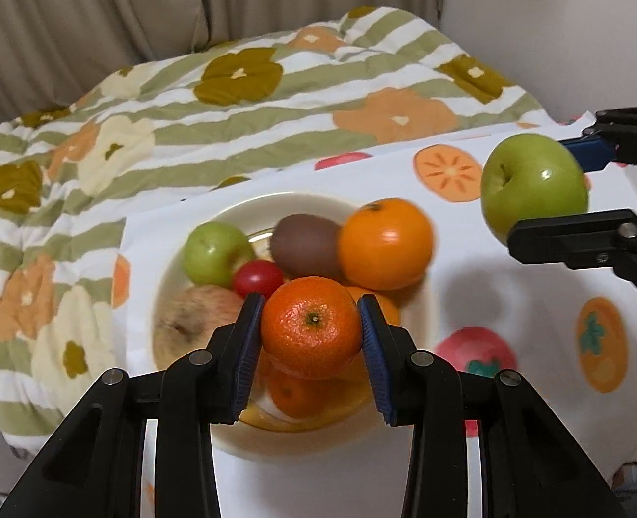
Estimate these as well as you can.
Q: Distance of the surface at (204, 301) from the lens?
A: The camera is 15.4 centimeters from the surface at (204, 301).
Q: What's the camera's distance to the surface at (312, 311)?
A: I'd estimate 9.9 centimeters.
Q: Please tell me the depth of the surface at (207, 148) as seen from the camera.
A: Somewhere near 59.2 centimeters.
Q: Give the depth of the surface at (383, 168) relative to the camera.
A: About 28.5 centimeters from the camera.
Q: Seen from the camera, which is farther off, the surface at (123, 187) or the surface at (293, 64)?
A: I'd go with the surface at (293, 64).
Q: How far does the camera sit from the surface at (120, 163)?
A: 56.5 centimeters.
